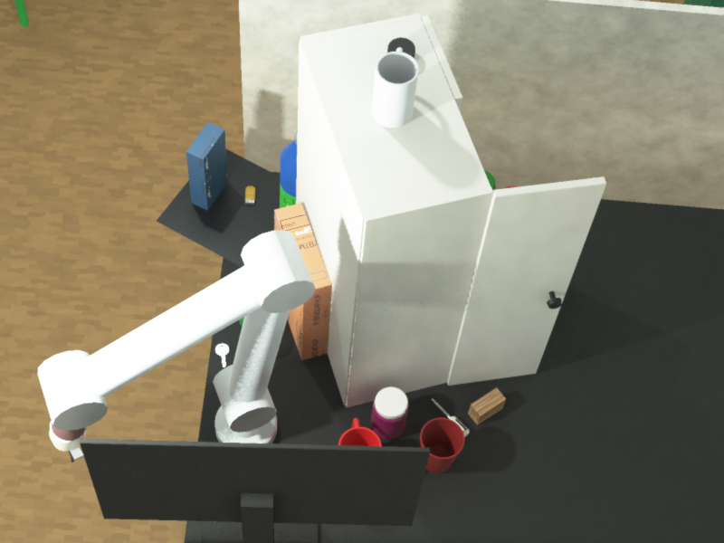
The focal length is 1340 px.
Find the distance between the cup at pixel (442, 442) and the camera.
2.64 m
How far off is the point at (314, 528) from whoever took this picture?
2.55 m
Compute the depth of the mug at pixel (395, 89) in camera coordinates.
2.10 m
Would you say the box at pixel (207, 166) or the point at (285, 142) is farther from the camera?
The point at (285, 142)
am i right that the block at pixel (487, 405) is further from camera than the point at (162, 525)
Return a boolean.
False
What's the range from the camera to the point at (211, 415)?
2.66 m
